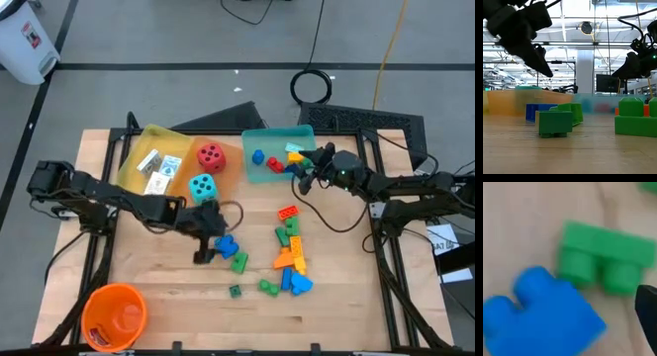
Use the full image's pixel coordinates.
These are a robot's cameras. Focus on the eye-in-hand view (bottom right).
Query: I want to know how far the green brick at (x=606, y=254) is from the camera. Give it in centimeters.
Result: 19.1 cm
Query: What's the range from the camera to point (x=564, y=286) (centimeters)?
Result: 18.0 cm
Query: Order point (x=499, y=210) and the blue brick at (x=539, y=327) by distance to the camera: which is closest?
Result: the blue brick at (x=539, y=327)
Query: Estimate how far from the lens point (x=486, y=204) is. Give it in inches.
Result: 8.7 in
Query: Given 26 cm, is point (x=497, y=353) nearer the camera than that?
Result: yes
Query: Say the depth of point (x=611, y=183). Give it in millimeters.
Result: 249 mm
